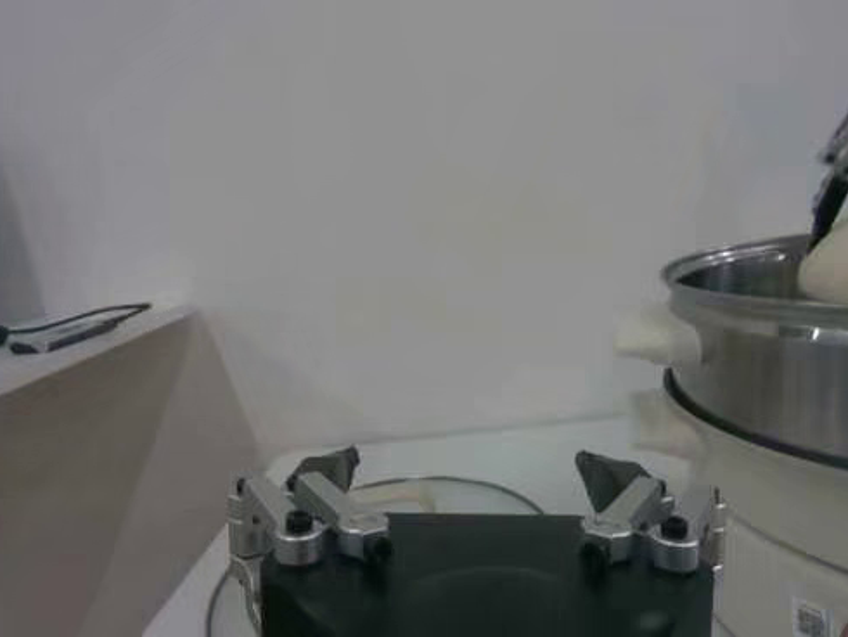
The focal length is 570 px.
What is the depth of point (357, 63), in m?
0.636
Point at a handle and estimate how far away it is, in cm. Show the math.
Position in the image: (660, 340)
Edges: (618, 335), (698, 335)
Span in pixels = 698 - 618 = 80 px
Real span ~ 4.4 cm
Distance = focal length * real span / span in pixels = 570 * 4.4 / 80 = 31.4 cm
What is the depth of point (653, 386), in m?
0.679
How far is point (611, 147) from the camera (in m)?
0.633
